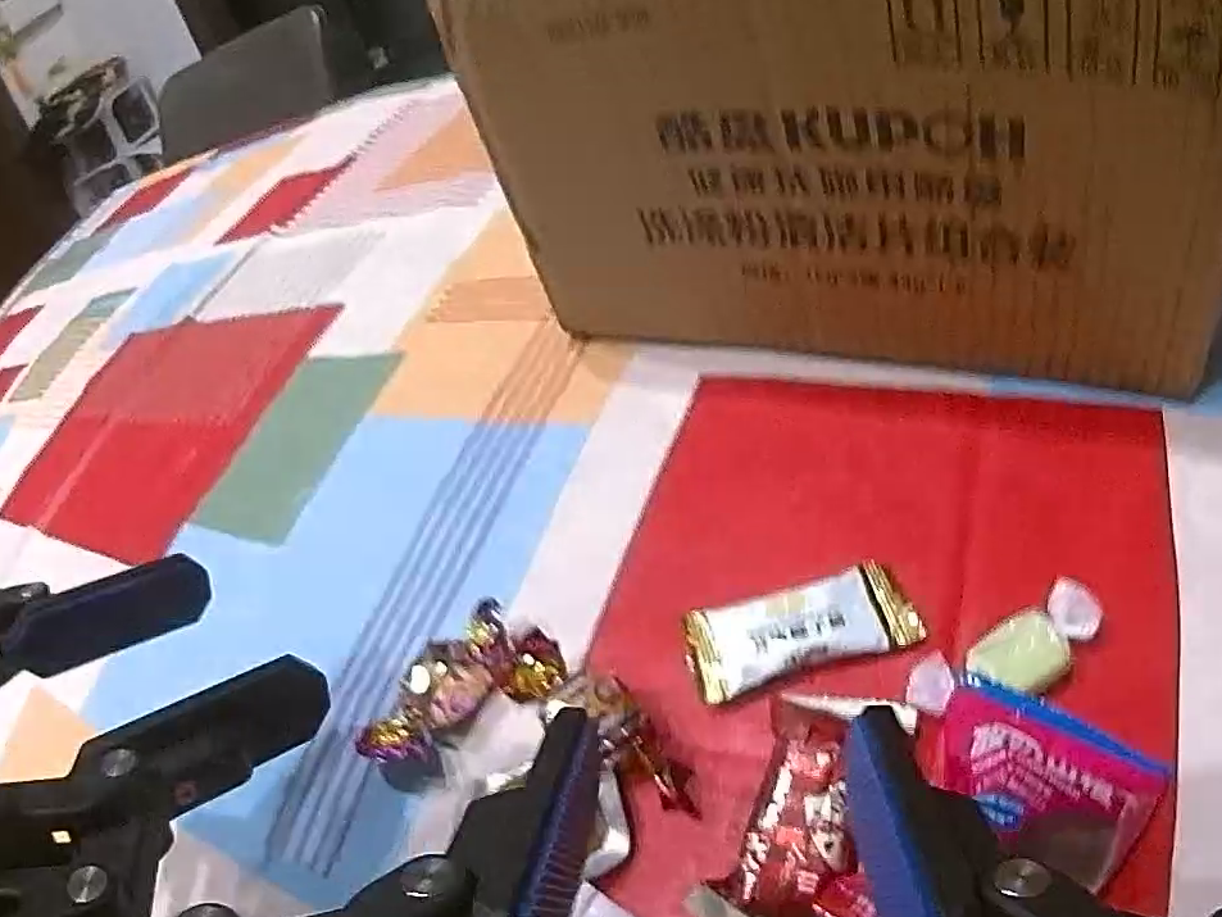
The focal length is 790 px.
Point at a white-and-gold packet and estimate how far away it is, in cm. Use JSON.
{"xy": [800, 632], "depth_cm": 19.4}
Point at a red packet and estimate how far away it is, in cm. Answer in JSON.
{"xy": [793, 824], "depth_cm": 15.6}
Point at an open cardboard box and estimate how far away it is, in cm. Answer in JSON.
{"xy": [876, 143], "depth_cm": 19.0}
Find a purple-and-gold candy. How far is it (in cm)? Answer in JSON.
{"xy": [453, 688], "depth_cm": 20.1}
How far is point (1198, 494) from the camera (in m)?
0.20
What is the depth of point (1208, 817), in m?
0.15
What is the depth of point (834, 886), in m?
0.15
